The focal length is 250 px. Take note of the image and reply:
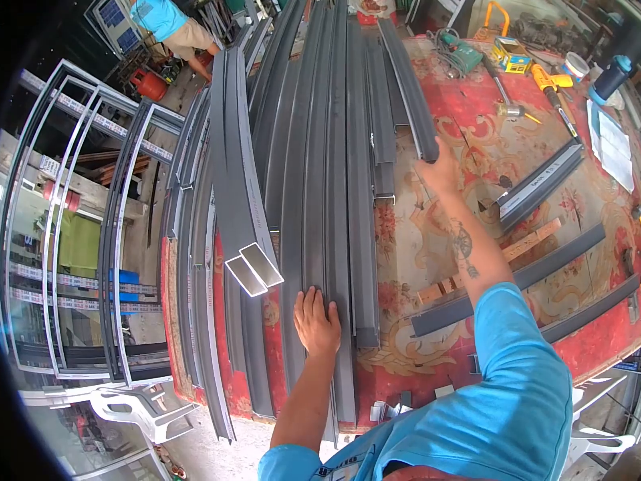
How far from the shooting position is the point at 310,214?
57.3 centimetres

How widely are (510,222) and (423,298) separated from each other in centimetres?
27.9

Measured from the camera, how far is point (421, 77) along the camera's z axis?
1.909ft

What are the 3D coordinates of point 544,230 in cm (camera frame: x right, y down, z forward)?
(50.3, -2.0, 38.8)

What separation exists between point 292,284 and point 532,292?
1.836 feet

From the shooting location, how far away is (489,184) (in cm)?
48.2

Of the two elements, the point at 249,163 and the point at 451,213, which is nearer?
the point at 451,213

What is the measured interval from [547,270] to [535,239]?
0.095 metres

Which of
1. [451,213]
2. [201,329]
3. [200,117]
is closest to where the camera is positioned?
[451,213]

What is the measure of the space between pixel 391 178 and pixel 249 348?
52.4 cm

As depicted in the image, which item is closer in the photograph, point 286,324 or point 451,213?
point 451,213

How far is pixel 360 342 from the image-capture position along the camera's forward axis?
0.510 metres

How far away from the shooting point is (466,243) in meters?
0.364

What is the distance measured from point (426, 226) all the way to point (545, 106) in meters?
0.607

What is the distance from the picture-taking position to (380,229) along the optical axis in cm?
54.2

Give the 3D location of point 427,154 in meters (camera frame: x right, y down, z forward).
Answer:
(0.232, -0.193, 0.490)

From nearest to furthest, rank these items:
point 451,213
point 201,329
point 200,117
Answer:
point 451,213, point 201,329, point 200,117

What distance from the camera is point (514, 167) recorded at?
18.35 inches

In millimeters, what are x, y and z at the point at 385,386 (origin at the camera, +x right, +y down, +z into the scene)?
(131, 329, 472)

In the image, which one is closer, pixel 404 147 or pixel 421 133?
pixel 421 133

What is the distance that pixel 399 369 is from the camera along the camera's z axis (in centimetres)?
47.1

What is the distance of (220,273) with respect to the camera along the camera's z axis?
0.644 meters

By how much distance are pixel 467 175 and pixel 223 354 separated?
0.778 meters
